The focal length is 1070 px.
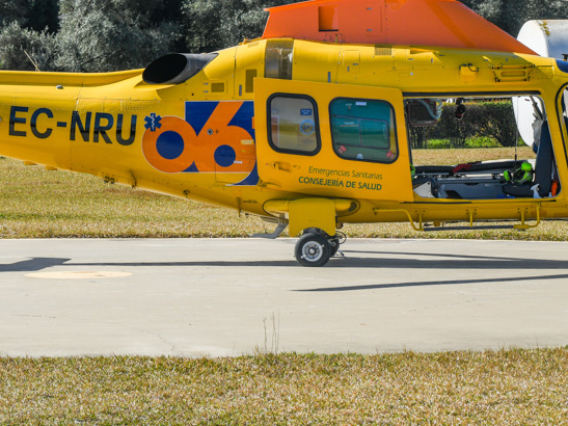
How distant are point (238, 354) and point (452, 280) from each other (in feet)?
15.3

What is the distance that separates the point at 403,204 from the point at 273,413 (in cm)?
737

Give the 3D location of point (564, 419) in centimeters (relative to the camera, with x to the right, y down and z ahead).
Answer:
(167, 122, 658)

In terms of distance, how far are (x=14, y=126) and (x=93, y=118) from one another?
113 cm

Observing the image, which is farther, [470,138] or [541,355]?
[470,138]

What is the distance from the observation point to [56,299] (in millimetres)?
11194

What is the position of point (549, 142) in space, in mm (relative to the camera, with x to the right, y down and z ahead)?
(3397, -905, 13863)

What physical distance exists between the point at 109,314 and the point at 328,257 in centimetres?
404

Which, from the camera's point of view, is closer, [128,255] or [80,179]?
[128,255]

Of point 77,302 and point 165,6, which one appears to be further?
point 165,6

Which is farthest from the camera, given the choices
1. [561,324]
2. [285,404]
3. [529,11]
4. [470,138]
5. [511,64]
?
[529,11]

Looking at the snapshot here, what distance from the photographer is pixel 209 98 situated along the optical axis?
46.2 ft

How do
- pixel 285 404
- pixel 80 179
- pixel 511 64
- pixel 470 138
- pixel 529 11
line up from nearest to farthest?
pixel 285 404 → pixel 511 64 → pixel 80 179 → pixel 470 138 → pixel 529 11

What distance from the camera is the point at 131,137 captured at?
1423 cm

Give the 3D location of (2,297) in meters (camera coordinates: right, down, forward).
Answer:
(-2.99, 0.90, 11.33)

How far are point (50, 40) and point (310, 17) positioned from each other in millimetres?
39046

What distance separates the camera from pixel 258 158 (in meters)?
13.9

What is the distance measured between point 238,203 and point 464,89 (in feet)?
10.9

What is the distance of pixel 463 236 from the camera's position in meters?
17.2

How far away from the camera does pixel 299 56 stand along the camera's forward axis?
13.7 m

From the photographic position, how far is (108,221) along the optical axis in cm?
1893

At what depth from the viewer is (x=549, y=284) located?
1226cm

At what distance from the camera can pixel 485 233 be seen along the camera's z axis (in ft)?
55.9
